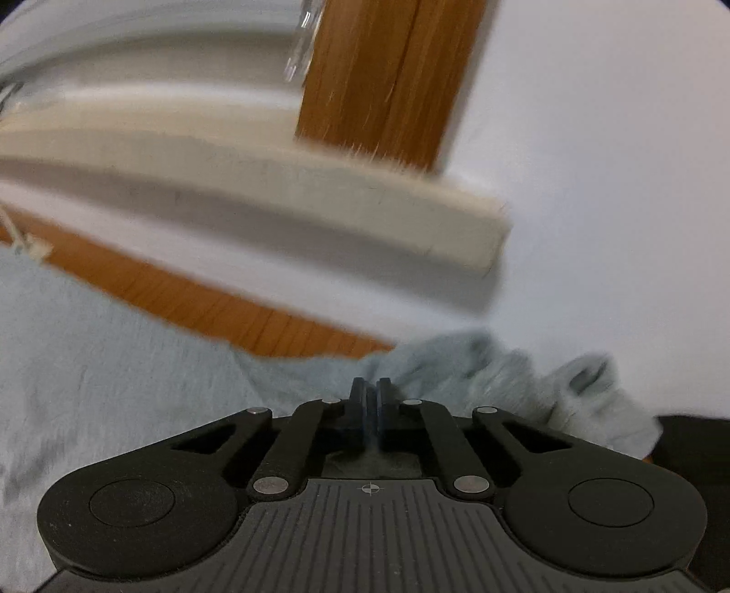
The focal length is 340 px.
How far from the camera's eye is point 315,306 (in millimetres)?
209

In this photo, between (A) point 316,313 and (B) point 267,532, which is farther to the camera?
(A) point 316,313

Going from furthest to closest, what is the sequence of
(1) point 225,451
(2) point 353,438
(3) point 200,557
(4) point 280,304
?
(4) point 280,304, (2) point 353,438, (1) point 225,451, (3) point 200,557

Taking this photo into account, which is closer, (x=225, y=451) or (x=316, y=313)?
(x=225, y=451)

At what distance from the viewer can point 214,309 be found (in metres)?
0.196

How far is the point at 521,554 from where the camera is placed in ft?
0.127

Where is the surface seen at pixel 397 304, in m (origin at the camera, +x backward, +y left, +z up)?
(-0.209, -0.015, 0.001)

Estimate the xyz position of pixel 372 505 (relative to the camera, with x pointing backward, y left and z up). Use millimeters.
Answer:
(-51, 0, -34)

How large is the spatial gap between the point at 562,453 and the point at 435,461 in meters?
0.029

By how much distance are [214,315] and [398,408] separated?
0.142 m

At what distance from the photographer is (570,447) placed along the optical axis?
0.207 ft

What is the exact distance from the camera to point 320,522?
0.046 m

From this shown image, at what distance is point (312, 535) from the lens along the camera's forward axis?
0.143 ft

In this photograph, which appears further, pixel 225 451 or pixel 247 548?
pixel 225 451

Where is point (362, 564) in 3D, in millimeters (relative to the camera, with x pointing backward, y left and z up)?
(-39, 2, -37)

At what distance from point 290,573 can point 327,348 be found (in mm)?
167

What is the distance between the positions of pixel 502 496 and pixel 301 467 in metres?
0.039

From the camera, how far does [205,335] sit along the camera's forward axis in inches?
7.09

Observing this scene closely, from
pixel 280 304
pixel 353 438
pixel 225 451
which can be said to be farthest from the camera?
pixel 280 304

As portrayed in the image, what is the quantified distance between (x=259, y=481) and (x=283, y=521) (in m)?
0.011

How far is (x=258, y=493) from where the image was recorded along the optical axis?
5.2 centimetres

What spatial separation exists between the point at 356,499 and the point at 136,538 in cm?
3.9

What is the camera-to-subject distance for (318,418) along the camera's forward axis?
0.086 meters
